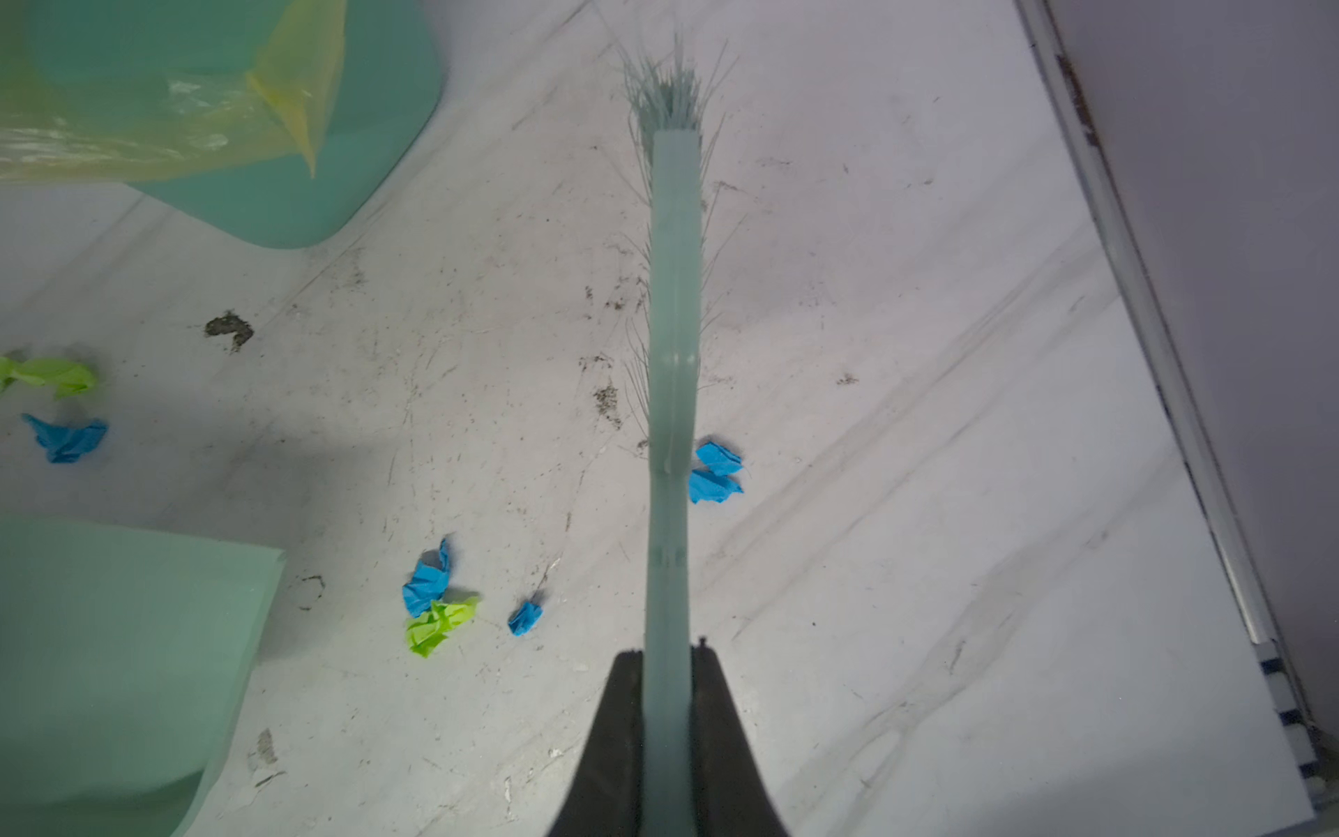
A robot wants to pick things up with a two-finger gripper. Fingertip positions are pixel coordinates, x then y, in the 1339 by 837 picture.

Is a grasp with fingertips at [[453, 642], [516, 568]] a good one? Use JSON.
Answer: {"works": false, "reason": "slips"}

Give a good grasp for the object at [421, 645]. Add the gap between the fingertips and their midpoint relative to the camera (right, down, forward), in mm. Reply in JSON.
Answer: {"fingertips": [[391, 663], [506, 589]], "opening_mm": 78, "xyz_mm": [-128, 125, 284]}

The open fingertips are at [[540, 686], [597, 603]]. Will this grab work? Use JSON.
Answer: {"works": false, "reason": "misses"}

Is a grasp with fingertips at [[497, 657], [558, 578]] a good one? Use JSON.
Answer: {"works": true}

